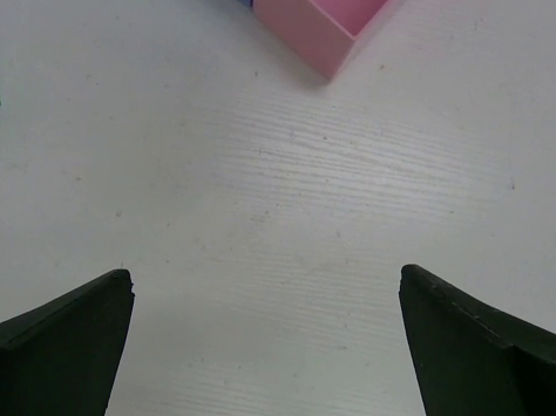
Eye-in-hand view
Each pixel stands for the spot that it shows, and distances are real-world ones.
* **Euclidean the point at (68,253)–the point at (343,117):** 8 in
* **depth to the point at (440,264):** 12 in
* **range the point at (371,397) to the point at (440,264):** 4 in
